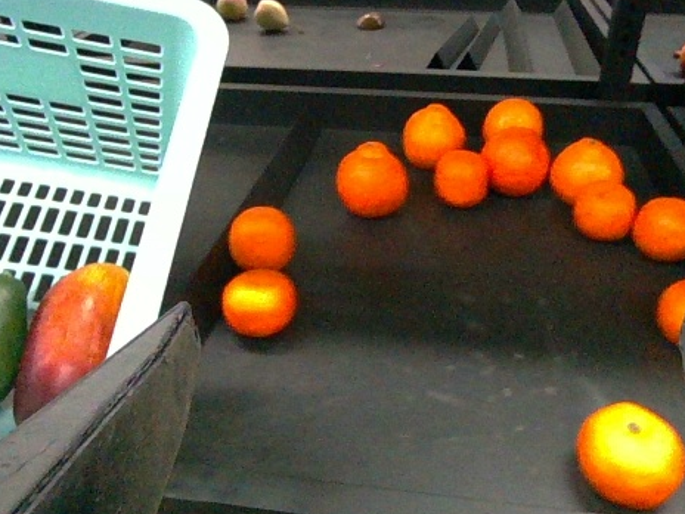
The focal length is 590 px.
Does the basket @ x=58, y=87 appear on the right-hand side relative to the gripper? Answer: no
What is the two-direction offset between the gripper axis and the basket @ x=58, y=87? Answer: left by 0.234 m; down by 0.078 m
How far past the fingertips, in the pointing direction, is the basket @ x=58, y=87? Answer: 0.316 m
